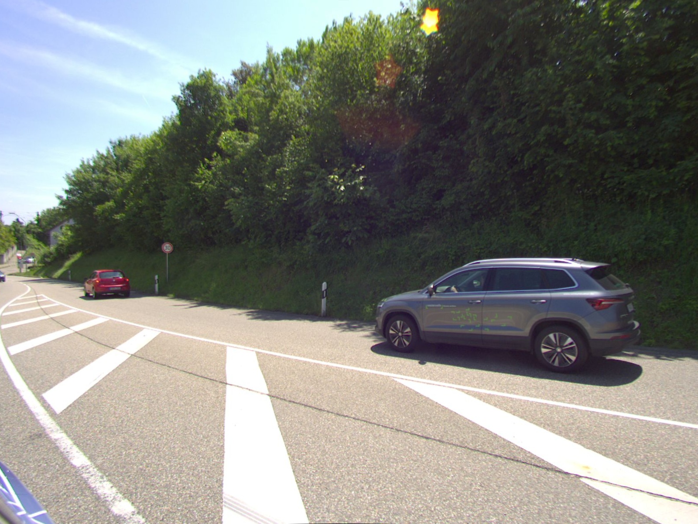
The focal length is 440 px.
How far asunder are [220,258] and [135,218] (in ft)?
42.7

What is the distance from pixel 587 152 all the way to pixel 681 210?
8.30 ft

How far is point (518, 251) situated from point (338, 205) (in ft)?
23.7

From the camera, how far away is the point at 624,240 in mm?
10060

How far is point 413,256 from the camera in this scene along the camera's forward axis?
13678 millimetres

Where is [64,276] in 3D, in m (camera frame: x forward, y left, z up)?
(55.76, 36.66, -1.76)

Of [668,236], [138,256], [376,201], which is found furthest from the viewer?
[138,256]

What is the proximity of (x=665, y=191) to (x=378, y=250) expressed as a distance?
7.95 meters

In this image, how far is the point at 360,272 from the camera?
14.9 m

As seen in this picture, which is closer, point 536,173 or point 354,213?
point 536,173

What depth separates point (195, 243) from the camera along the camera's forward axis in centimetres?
2697

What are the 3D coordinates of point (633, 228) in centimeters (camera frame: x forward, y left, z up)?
(1014, -659, 75)

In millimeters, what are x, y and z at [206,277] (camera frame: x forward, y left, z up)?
(23044, 7562, -791)

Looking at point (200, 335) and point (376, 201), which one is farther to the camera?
point (376, 201)

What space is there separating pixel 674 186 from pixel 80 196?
5566cm

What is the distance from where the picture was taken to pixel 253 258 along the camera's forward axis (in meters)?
21.6

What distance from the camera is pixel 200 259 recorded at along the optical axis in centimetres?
2635

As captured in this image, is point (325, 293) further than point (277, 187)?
No

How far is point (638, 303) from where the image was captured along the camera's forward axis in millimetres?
5649

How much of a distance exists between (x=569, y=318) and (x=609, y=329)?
49 centimetres

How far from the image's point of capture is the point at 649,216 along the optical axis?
10.1 meters

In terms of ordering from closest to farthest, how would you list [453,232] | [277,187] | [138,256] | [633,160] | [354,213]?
[633,160] < [453,232] < [354,213] < [277,187] < [138,256]

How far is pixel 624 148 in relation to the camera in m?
10.4
